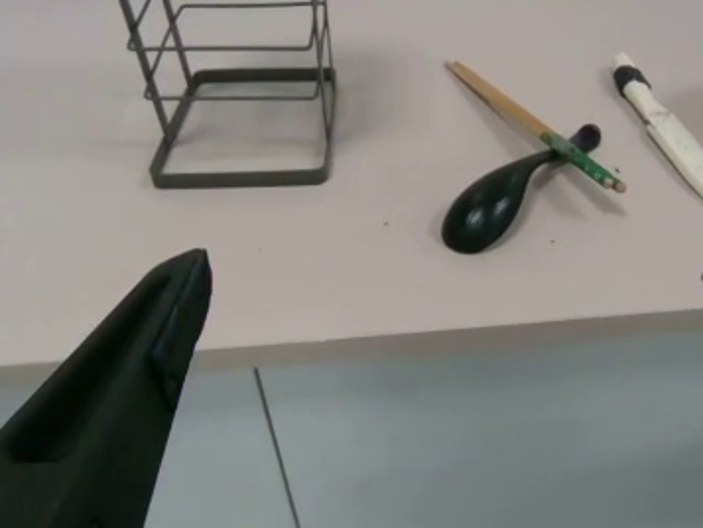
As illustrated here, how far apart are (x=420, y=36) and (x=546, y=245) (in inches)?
12.69

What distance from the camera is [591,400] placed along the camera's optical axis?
38.4 cm

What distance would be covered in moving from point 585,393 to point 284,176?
0.234 meters

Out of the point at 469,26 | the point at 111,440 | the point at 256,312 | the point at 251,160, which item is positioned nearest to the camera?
the point at 111,440

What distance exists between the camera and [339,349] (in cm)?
32.3

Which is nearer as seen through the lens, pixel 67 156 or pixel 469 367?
pixel 469 367

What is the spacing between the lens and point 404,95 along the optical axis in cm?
52.0

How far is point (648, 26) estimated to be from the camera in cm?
61.1

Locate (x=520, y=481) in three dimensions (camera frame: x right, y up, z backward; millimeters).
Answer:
(124, -160, -450)

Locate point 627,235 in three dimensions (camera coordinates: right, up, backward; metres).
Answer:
(0.164, 0.017, -0.368)

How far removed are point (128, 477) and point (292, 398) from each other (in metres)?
0.277

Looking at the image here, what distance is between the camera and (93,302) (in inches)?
14.00

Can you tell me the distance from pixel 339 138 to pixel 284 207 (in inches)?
3.48

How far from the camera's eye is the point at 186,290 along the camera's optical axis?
0.116 m

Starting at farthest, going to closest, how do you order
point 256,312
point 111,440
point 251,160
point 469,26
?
point 469,26 → point 251,160 → point 256,312 → point 111,440

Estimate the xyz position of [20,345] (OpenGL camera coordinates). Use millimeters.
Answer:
(-165, -42, -335)

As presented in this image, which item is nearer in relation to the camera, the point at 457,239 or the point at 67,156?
the point at 457,239

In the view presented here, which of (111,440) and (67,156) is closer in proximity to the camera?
(111,440)

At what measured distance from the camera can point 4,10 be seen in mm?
713

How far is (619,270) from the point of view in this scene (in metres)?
0.344

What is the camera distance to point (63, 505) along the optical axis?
0.248 feet

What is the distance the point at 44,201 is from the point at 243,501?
238mm

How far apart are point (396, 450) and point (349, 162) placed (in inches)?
7.70
